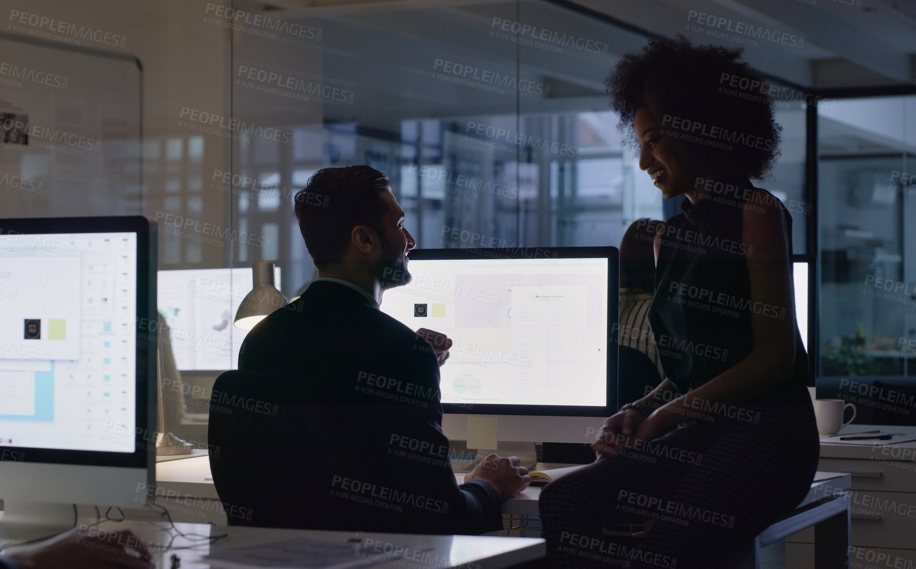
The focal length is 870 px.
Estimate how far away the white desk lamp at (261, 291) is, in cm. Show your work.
Edge pixels: (272, 262), (248, 330)
True span: about 19.9 cm
Apparent span = sqrt((272 - 248)^2 + (330 - 262)^2) = 72 px
Depth = focal length * true span / apparent span = 870 * 19.9 / 72 = 240.5 cm
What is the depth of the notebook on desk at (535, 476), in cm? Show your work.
Edge pixels: (455, 474), (586, 465)
True span: about 28.9 cm
Apparent span = sqrt((586 - 455)^2 + (474 - 465)^2) = 131 px
Depth = focal length * true span / apparent span = 870 * 28.9 / 131 = 191.9 cm
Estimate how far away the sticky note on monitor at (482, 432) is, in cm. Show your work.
Edge pixels: (482, 415), (482, 449)
True span: about 8.1 cm
Apparent span = 449 - 415 = 34 px
Depth = focal length * true span / apparent span = 870 * 8.1 / 34 = 207.3 cm
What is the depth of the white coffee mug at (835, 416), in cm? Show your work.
Edge pixels: (815, 414), (856, 414)
True span: about 13.7 cm
Apparent span = 856 - 815 = 41 px
Depth = focal length * true span / apparent span = 870 * 13.7 / 41 = 290.7 cm
